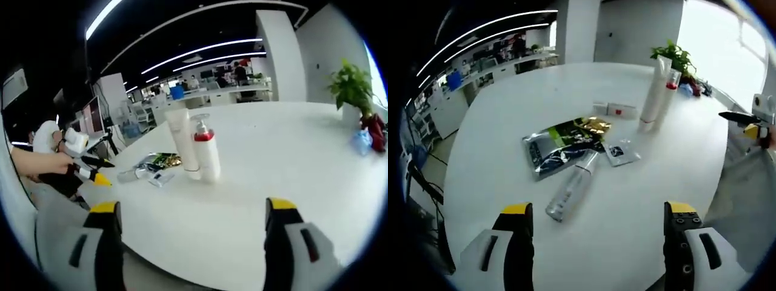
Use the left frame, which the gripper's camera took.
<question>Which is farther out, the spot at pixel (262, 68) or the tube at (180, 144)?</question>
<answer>The spot at pixel (262, 68)</answer>
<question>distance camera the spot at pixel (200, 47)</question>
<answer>374 cm</answer>
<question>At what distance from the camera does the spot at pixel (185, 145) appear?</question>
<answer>29 cm</answer>
